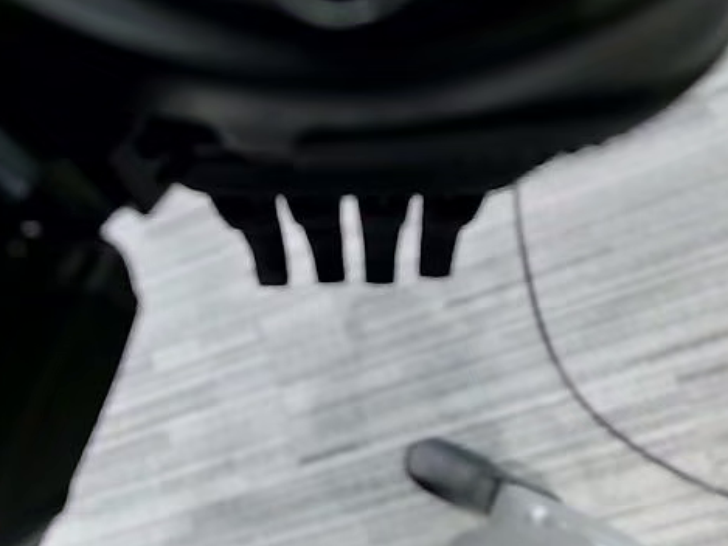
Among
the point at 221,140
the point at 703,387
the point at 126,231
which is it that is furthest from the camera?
the point at 126,231

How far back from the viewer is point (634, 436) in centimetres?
54.7

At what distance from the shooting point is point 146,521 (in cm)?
66.7

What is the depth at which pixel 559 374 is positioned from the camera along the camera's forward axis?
1.860 feet

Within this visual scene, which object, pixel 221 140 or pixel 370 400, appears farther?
pixel 370 400

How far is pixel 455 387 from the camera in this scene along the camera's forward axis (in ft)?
1.929

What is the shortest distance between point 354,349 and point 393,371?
6.1cm

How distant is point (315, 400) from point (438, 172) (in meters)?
0.602

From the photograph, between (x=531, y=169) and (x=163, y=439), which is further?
(x=163, y=439)

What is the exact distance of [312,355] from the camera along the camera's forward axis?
644 mm

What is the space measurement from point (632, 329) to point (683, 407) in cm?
10.4

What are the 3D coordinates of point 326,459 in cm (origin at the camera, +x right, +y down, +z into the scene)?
(-5.0, 25.0, 61.2)

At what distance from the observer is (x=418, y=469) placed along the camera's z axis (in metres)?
0.559

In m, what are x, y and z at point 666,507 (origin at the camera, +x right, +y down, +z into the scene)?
(0.341, 0.265, 0.513)

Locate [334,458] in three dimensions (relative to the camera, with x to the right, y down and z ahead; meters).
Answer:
(-0.039, 0.247, 0.609)

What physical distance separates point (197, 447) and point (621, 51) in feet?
2.383

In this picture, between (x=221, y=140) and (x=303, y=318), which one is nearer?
(x=221, y=140)

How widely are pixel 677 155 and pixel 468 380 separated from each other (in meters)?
0.382

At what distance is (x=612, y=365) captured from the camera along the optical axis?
1.844 feet

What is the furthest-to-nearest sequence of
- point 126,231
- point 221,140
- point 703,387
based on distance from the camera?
point 126,231, point 703,387, point 221,140

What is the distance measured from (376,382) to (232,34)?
1.958 feet

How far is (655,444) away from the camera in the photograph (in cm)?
54.1

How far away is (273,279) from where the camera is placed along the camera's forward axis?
167 millimetres
